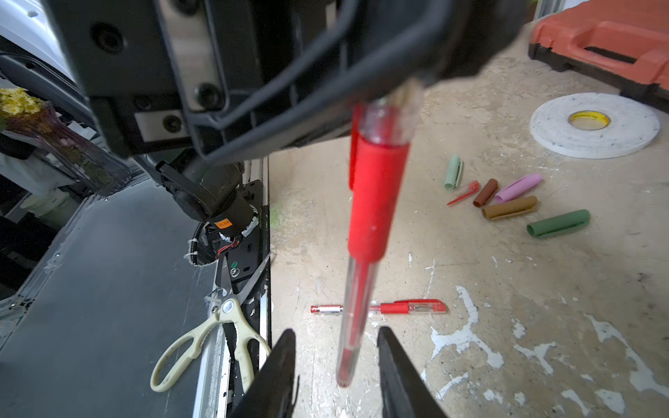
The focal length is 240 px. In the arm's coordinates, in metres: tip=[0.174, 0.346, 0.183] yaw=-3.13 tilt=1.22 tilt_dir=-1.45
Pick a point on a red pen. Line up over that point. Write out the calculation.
Red pen: pixel (414, 305)
Where the gripper would land: (386, 393)
Error right in the image ≈ 0.042 m
Error up in the image ≈ 0.068 m
Image right, in the arm's axes = (cos(yaw), sin(yaw)) = (cos(-3.13), sin(-3.13)) = (-1.000, -0.012)
Image up, in the arm's axes = (-sin(yaw), cos(yaw)) = (0.012, -1.000)
Move = error right × image right + error up × image up = 0.042 × (-1.000, -0.012) + 0.068 × (0.012, -1.000) = (-0.041, -0.069) m
Target = tip + move = (0.174, 0.346) + (-0.041, -0.069) = (0.133, 0.277) m
Length of the move = √((-0.041)² + (-0.069)²) = 0.080 m
Lined up already (within 0.02 m)? 0.080 ≥ 0.02, so no
